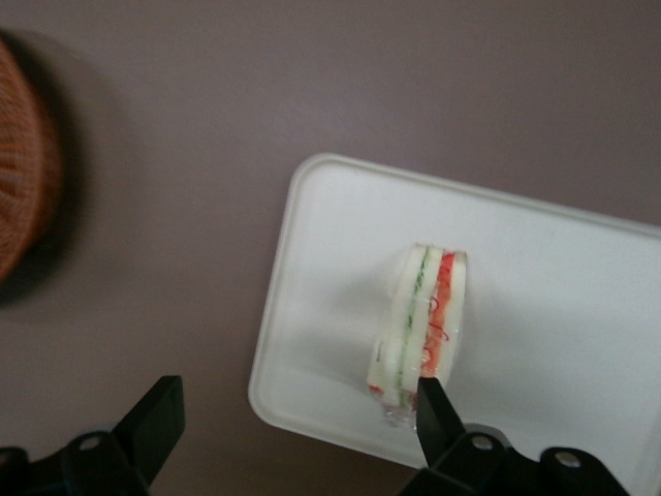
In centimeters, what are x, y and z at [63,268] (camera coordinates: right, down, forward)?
(-28.0, 1.5, 41.3)

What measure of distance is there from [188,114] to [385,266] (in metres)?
0.23

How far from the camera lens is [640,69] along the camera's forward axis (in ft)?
1.03

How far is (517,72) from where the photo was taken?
1.073 feet

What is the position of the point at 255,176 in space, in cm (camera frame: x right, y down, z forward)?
(-7.2, -7.2, 37.2)

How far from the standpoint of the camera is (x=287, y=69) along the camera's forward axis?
355mm

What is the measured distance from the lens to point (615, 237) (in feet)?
1.08

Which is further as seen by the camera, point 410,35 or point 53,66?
point 53,66

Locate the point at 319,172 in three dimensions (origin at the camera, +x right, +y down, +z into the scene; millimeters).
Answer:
(-12, -73, 358)

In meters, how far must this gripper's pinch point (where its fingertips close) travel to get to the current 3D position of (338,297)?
0.21

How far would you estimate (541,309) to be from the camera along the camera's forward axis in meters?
0.34

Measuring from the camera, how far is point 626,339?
0.34 m

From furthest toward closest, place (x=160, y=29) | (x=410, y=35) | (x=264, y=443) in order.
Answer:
(x=264, y=443), (x=160, y=29), (x=410, y=35)

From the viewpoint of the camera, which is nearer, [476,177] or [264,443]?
[476,177]

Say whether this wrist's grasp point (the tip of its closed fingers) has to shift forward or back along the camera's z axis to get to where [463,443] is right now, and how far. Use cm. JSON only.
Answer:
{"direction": "back", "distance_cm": 6.0}

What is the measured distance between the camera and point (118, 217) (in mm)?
397

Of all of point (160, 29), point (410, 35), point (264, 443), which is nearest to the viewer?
point (410, 35)

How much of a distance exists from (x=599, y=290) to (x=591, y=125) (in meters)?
0.14

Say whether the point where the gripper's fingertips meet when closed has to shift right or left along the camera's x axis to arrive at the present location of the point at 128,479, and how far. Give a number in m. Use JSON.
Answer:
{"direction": "left", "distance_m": 0.031}

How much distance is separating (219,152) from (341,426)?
11.22 inches

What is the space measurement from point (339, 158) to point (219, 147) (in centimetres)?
11.4

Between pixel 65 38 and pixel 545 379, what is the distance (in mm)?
545

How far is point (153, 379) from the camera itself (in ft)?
1.36

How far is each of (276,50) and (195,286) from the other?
23.3 cm

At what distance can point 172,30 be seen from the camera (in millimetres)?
366

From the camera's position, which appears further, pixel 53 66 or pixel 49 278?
pixel 49 278

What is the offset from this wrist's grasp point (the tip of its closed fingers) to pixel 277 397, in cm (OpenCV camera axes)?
(-4.3, 8.8, 22.7)
